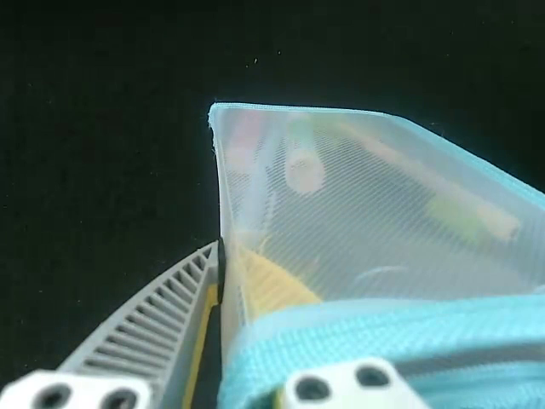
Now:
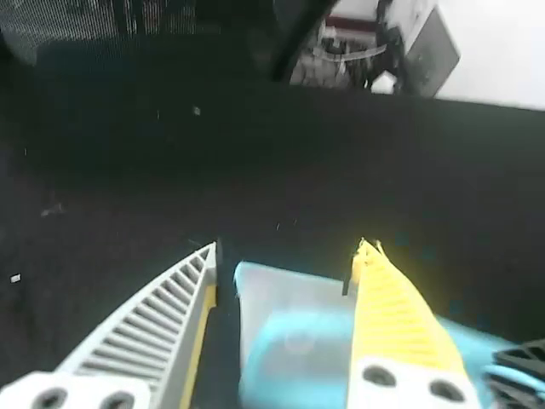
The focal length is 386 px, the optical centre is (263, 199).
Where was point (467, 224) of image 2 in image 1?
[499, 27]
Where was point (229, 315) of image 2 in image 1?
[194, 180]
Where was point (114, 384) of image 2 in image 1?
on the gripper
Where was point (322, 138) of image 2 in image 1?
out of view
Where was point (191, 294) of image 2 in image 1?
on the gripper
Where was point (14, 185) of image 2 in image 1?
out of view
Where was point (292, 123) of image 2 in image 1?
out of view
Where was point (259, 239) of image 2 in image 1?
[223, 76]
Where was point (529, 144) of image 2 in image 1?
out of view
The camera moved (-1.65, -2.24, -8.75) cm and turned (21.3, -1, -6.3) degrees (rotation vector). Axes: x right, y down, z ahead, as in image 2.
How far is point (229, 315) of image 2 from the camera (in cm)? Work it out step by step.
In image 1: (194, 180)
Lens distortion: small
Corrected for the turn = (194, 180) rotated by (-21.3, 1, 6.3) degrees = (192, 320)
Shift in x = 192 - 229 = -37 px
Pixels from centre = 192 - 263 = -71 px
Depth = (focal length × move right - pixels from centre × move ahead) / shift = (386 × (-1.65) - (-71) × (-8.75)) / (-37) = (-636.9 - 621.25) / (-37) = -1258.15 / (-37) = 34.0 cm
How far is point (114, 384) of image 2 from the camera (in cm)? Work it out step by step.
In image 1: it moves with the camera, so can't triangulate
Estimated depth ≈ 7.3 cm
